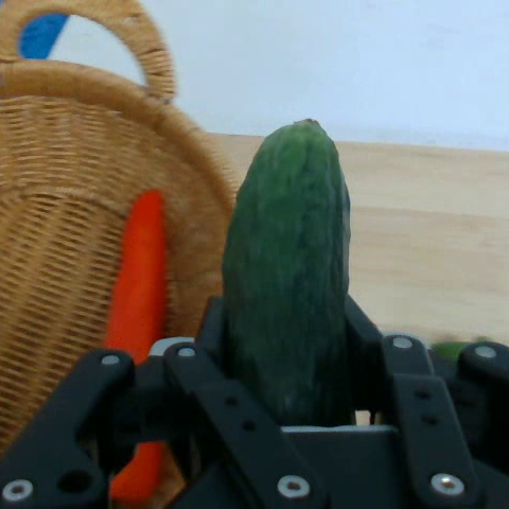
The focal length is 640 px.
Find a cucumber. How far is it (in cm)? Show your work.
Location: (286, 246)
Edges: (222, 274), (347, 272)
Apparent size = √((347 − 222)² + (274 − 272)²) = 125 px
Physical size ≈ 3.2 cm
Depth = focal length × physical size / apparent size = 640 × 3.2 / 125 = 16.4 cm
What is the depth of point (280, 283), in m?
0.156
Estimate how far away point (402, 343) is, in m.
0.149
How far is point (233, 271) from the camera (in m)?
0.165
